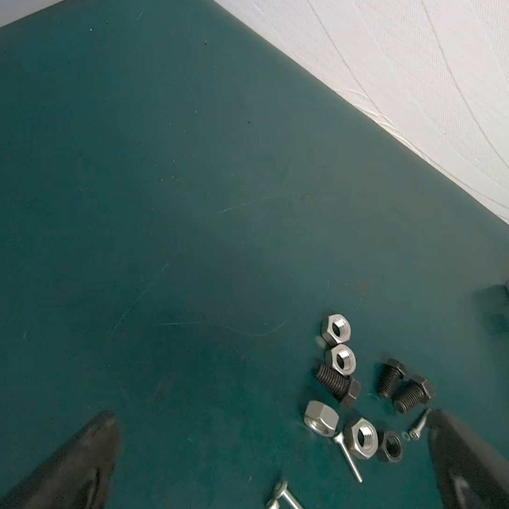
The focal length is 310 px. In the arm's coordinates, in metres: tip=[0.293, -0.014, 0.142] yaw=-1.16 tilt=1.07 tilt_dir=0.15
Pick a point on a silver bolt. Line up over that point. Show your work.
Silver bolt: pixel (338, 439)
Going straight down, the gripper lands at: (176, 450)
Offset right in the image ~ 0.119 m
Offset up in the image ~ 0.006 m
Image right, in the arm's axes = (cos(yaw), sin(yaw)) = (cos(-1.16), sin(-1.16)) = (0.399, -0.917)
Image up, in the arm's axes = (-sin(yaw), cos(yaw)) = (0.917, 0.399)
Move = offset right * image right + offset up * image up = 0.119 * (0.399, -0.917) + 0.006 * (0.917, 0.399) = (0.053, -0.107) m
Goal = tip + move = (0.293, -0.014) + (0.053, -0.107) = (0.346, -0.121) m
Length of the move = sqrt(0.053**2 + (-0.107)**2) = 0.119 m
Lined up already (within 0.02 m)? 0.119 >= 0.02, so no
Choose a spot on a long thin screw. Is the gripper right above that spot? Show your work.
Long thin screw: pixel (281, 491)
Going straight down, the gripper lands at: (176, 450)
Offset right in the image ~ 0.072 m
Offset up in the image ~ -0.023 m
Image right, in the arm's axes = (cos(yaw), sin(yaw)) = (cos(-1.16), sin(-1.16)) = (0.399, -0.917)
Image up, in the arm's axes = (-sin(yaw), cos(yaw)) = (0.917, 0.399)
Move = offset right * image right + offset up * image up = 0.072 * (0.399, -0.917) + (-0.023) * (0.917, 0.399) = (0.008, -0.075) m
Goal = tip + move = (0.293, -0.014) + (0.008, -0.075) = (0.301, -0.089) m
Length of the move = sqrt(0.008**2 + (-0.075)**2) = 0.075 m
Lined up (within 0.02 m)? 0.075 >= 0.02, so no
